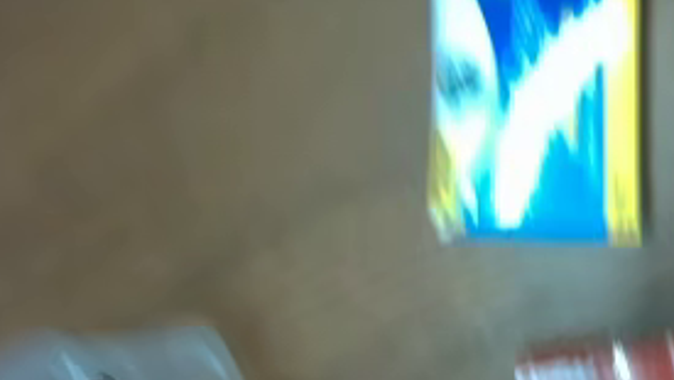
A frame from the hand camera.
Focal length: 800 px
Query: Is it the case that the surface at (x=528, y=290) is closer to the camera than the surface at (x=212, y=84)?
A. Yes B. No
Result: A
